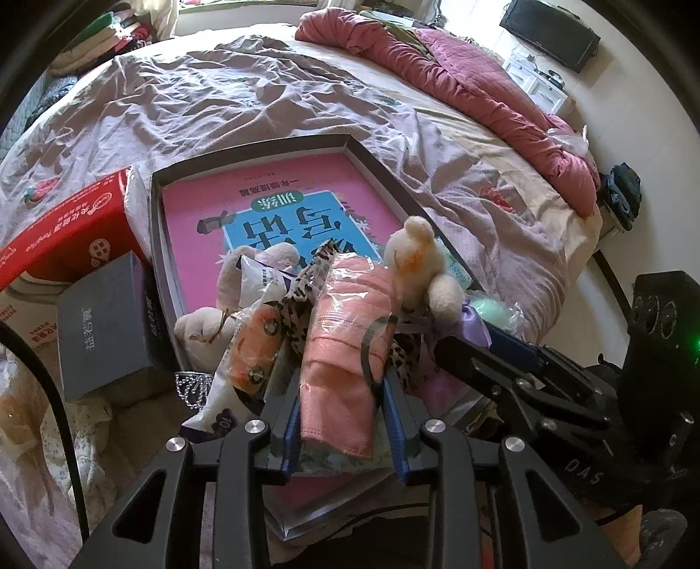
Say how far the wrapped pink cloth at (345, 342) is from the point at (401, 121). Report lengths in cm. 43.2
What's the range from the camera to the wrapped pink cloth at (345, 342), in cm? 10.6
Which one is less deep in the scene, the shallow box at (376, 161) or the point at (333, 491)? point at (333, 491)
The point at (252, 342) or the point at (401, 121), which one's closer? point at (252, 342)
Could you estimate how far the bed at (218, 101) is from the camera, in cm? 30.5
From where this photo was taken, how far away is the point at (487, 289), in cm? 23.3
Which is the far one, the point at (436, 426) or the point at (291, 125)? point at (291, 125)
